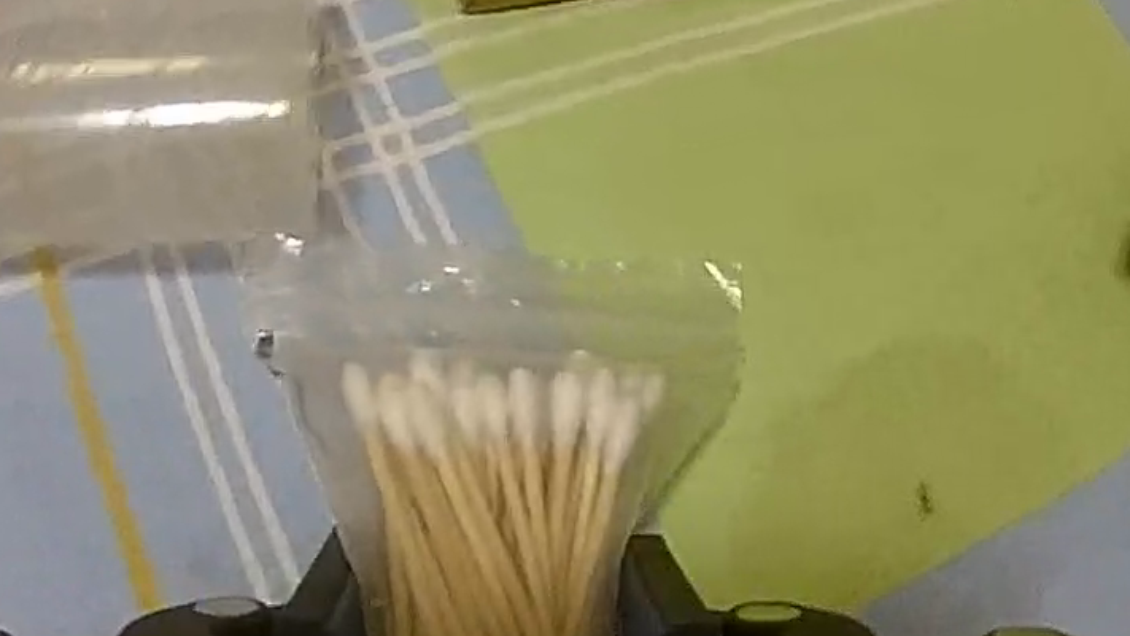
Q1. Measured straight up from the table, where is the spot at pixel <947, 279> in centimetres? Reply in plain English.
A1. Its height is 0.0 cm.

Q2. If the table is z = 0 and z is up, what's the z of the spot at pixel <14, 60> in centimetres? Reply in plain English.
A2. It's 2.0 cm up.

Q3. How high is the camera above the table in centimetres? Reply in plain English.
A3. The camera is at 17.6 cm.

